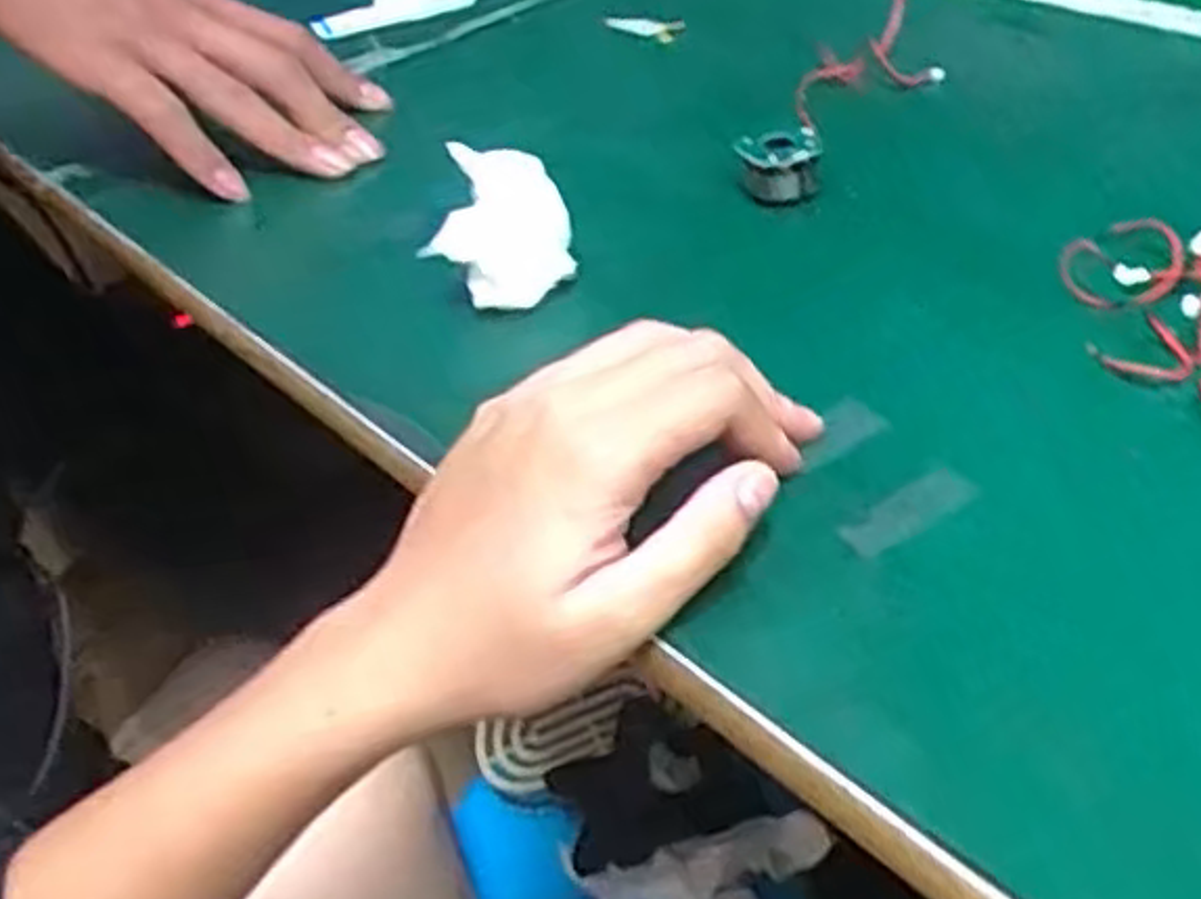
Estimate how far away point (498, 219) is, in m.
0.40
